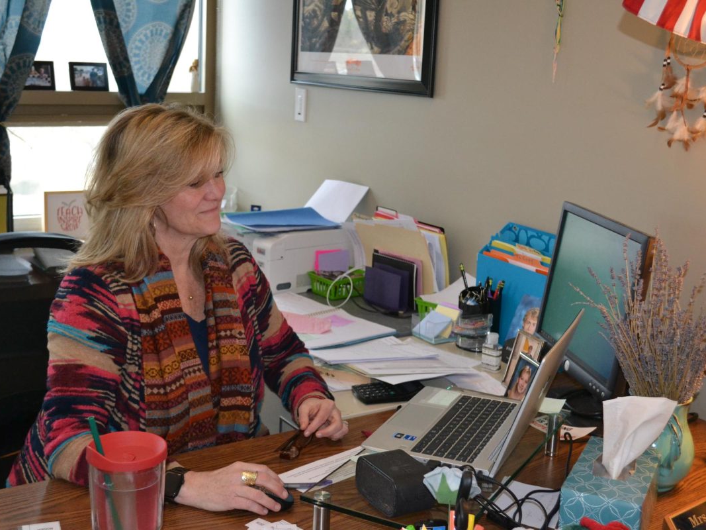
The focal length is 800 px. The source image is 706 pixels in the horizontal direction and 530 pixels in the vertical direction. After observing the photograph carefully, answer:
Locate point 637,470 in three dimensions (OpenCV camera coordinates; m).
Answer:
(0.46, 0.33, 1.29)

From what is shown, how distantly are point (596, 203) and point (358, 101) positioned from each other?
107 centimetres

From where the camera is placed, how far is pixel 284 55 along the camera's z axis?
10.6 ft

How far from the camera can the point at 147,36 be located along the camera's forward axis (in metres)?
3.48

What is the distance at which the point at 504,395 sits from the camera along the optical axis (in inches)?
67.3

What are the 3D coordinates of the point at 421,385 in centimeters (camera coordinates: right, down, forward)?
(16, 28, 187)

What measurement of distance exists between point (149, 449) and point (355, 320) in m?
1.19

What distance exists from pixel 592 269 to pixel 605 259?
0.21ft

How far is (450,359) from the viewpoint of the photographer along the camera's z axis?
2.02 metres

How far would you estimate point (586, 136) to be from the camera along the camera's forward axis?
208cm

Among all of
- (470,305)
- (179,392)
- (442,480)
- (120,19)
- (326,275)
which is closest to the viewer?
(442,480)

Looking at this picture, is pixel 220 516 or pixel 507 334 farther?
pixel 507 334

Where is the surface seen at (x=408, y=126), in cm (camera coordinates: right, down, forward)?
(18, -46, 264)

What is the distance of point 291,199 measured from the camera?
3.30 m

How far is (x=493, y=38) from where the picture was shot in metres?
2.30

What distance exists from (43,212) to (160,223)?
1641 millimetres

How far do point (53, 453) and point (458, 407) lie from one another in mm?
771

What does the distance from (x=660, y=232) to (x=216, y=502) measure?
126cm

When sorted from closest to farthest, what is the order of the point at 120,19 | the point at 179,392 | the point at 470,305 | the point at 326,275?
the point at 179,392
the point at 470,305
the point at 326,275
the point at 120,19

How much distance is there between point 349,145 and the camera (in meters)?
2.93

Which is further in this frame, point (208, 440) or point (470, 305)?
point (470, 305)

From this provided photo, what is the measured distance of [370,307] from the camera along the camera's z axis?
8.18 feet

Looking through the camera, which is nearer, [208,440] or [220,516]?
[220,516]
